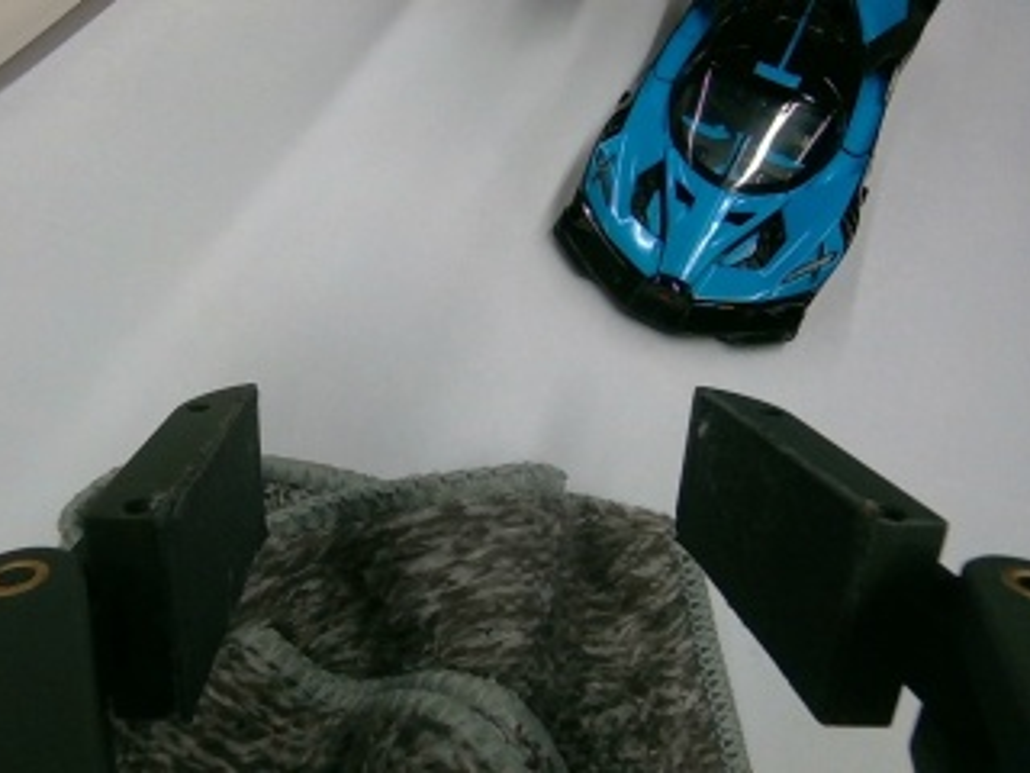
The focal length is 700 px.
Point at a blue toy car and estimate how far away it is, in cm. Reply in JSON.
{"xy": [709, 220], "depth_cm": 17.2}
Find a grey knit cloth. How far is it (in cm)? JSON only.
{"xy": [474, 632], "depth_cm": 10.6}
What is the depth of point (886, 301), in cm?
19.0
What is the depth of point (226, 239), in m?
0.190
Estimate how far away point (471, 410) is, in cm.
16.8
